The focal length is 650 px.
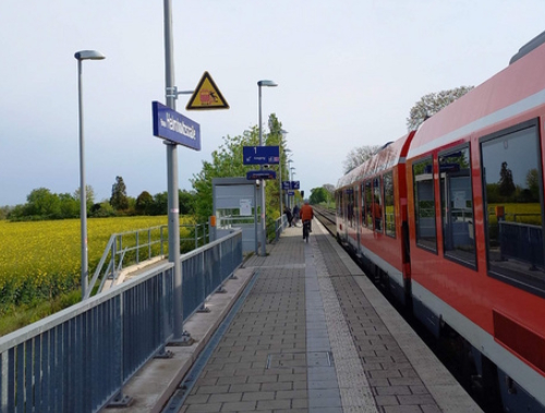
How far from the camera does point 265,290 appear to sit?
43.2ft

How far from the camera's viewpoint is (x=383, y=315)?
377 inches

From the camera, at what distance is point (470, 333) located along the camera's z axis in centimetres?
584

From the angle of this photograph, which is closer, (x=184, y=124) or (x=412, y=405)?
(x=412, y=405)

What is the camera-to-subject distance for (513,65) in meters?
4.82

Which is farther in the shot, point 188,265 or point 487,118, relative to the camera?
point 188,265

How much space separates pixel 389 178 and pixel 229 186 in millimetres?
12449

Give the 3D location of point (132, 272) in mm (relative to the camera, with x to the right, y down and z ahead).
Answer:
(-3799, 1794, 18034)

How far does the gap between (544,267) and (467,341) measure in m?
2.35

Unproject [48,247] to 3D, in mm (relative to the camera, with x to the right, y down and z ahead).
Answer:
(-10020, 1832, 29784)

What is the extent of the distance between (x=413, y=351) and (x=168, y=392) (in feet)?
9.13

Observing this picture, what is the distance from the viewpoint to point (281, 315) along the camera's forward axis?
1012cm

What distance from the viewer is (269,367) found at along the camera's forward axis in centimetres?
693

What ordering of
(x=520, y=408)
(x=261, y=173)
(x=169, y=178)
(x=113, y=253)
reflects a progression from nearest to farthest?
(x=520, y=408), (x=169, y=178), (x=113, y=253), (x=261, y=173)

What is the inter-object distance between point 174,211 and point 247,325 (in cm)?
239

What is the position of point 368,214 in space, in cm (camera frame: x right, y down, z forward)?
(215, 17, 1451)

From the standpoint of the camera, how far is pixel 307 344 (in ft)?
26.1

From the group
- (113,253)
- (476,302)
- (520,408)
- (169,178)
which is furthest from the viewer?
(113,253)

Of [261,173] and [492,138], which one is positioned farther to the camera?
[261,173]

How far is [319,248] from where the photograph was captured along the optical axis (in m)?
24.4

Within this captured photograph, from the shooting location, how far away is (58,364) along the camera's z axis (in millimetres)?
4234

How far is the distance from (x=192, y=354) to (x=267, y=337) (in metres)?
1.50

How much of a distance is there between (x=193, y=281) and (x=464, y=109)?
4954 millimetres
